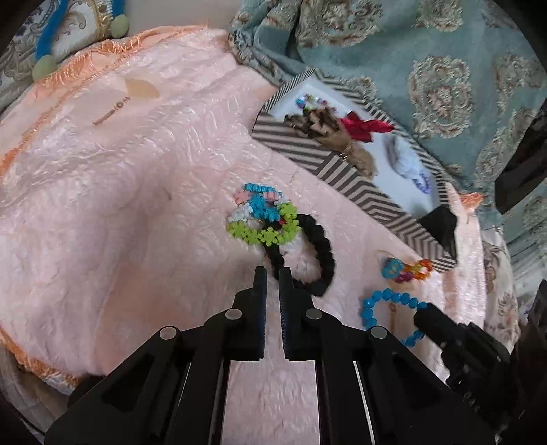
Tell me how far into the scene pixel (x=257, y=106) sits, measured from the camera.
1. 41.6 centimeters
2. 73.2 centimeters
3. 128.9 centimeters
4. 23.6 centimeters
4. 23.6 centimeters
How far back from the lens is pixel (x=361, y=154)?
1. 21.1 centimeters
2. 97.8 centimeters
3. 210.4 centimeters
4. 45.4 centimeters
1. 21.1 centimeters
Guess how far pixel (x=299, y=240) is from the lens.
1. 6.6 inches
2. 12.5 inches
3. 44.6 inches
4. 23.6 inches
1. 6.6 inches
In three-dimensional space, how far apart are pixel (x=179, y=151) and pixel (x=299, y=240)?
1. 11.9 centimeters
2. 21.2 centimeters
1. 11.9 centimeters
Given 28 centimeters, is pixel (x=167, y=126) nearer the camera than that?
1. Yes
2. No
1. Yes
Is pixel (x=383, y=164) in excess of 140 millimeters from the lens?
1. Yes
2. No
1. Yes
